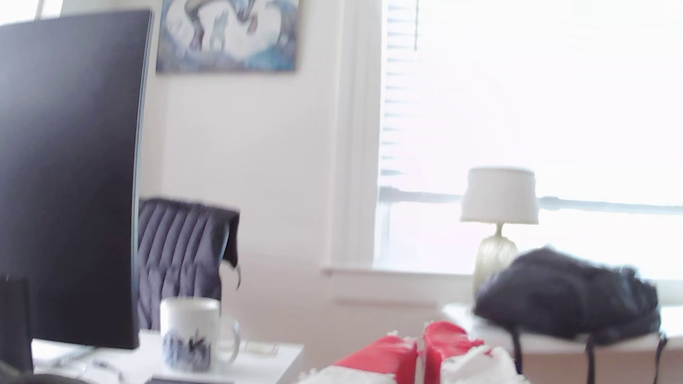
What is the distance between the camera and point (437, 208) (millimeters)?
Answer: 1600 millimeters.
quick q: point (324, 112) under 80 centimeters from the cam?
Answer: No.
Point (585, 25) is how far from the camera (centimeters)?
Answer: 159.3 centimeters.
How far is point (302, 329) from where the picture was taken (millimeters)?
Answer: 1596 millimeters.
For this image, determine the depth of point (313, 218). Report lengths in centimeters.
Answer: 160.7 centimeters.
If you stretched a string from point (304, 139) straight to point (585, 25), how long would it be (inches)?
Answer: 32.4 inches.
